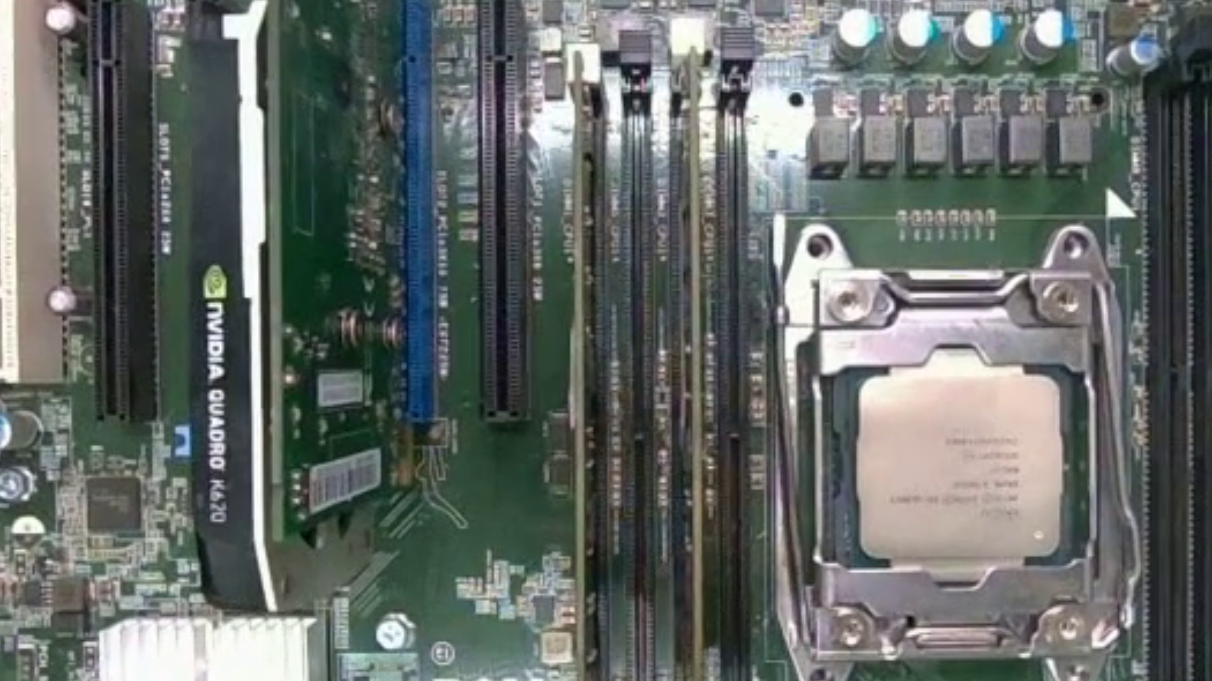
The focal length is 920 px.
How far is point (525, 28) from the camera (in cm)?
19.7
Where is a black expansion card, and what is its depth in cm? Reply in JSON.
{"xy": [225, 349], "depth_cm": 12.9}
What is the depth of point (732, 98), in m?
0.194
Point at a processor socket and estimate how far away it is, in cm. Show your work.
Position in the image: (954, 467)
Opposite edges: (956, 271), (956, 656)
Apparent size = 656 - 271 = 385 px
True size ≈ 8.2 cm
Depth = focal length × true size / apparent size = 920 × 8.2 / 385 = 19.6 cm
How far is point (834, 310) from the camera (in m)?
0.193
